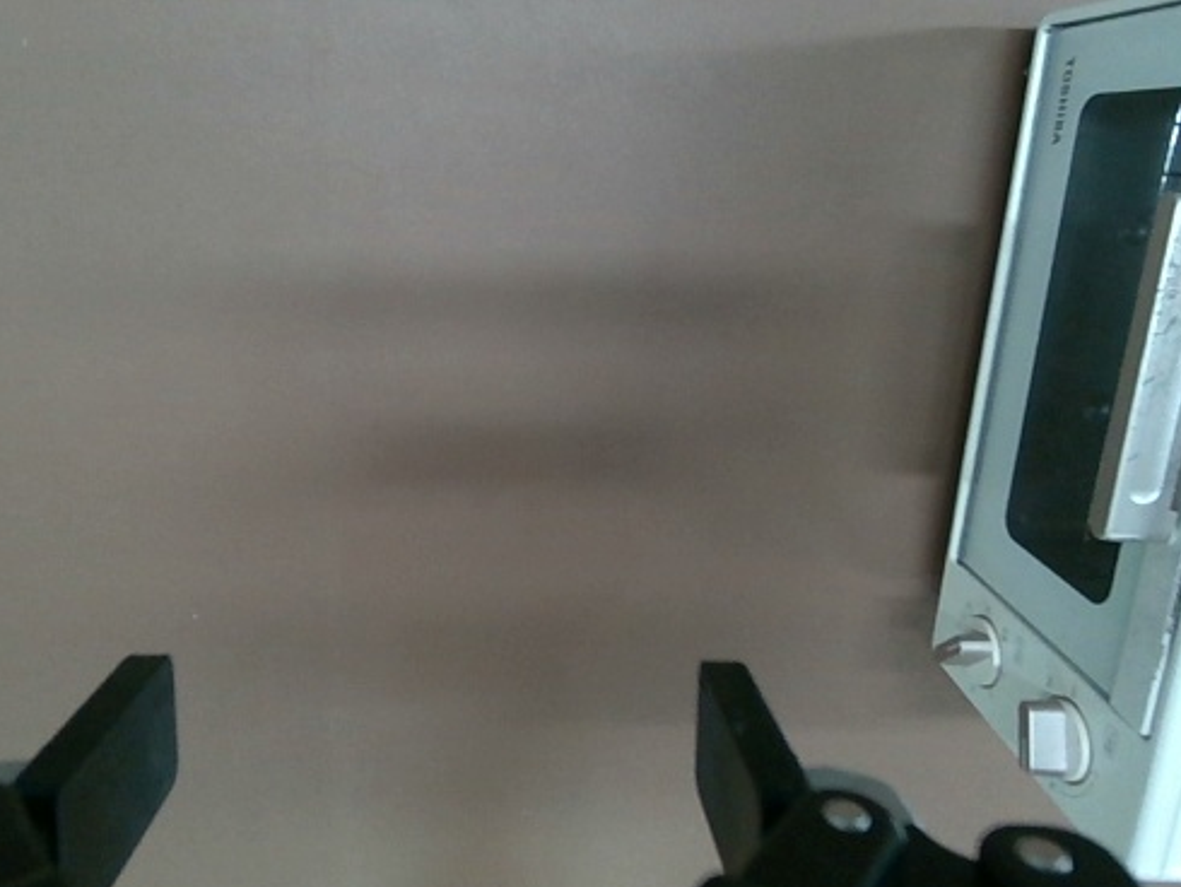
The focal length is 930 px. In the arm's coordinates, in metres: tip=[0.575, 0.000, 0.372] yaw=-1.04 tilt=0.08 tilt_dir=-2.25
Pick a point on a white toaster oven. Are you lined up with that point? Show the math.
White toaster oven: pixel (1105, 623)
Where the gripper would land: (477, 305)
Offset right in the image: about 0.271 m
Offset up in the image: about -0.122 m
Image right, in the arm's axes = (cos(yaw), sin(yaw)) = (cos(-1.04), sin(-1.04)) = (0.506, -0.862)
Image up, in the arm's axes = (-sin(yaw), cos(yaw)) = (0.862, 0.506)
Move = offset right * image right + offset up * image up = 0.271 * (0.506, -0.862) + (-0.122) * (0.862, 0.506) = (0.032, -0.295) m
Goal = tip + move = (0.575, 0.000) + (0.032, -0.295) = (0.607, -0.295) m
Distance to move = sqrt(0.032^2 + (-0.295)^2) = 0.297 m
Lined up (within 0.02 m)? 0.297 >= 0.02, so no
